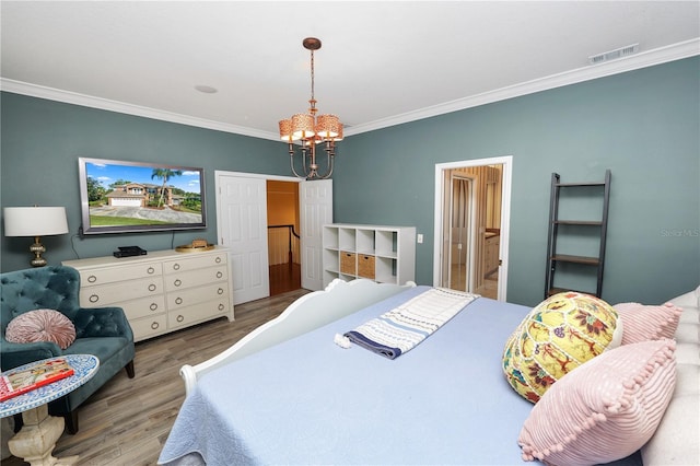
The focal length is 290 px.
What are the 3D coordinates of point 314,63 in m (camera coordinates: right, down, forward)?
(-0.29, -1.39, 2.36)

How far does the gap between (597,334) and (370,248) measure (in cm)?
314

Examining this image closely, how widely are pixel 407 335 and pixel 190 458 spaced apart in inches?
46.6

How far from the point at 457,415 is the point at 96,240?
3.83 meters

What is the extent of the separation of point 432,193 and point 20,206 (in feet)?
13.9

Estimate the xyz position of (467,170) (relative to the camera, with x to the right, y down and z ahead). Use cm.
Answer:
(174, -93, 425)

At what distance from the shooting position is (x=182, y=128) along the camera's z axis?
365cm

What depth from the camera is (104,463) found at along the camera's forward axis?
1.68 meters

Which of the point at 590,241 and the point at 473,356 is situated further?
the point at 590,241

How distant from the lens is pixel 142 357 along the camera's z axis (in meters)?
2.84

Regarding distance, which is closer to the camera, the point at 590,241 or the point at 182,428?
the point at 182,428

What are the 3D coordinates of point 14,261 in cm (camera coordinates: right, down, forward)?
(-318, 27, 272)

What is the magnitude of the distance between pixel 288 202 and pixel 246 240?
3.30 metres

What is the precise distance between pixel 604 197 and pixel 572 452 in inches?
92.7

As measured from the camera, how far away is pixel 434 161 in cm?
351

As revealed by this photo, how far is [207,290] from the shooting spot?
3.50 meters

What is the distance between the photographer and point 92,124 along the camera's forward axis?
304cm

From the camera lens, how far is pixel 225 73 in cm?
252

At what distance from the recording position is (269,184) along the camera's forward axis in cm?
693

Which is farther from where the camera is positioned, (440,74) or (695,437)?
(440,74)

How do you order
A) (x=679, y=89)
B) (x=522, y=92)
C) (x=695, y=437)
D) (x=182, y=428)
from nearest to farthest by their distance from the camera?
1. (x=695, y=437)
2. (x=182, y=428)
3. (x=679, y=89)
4. (x=522, y=92)

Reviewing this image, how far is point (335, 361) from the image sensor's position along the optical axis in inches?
55.9

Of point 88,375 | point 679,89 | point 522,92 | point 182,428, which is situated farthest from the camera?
point 522,92
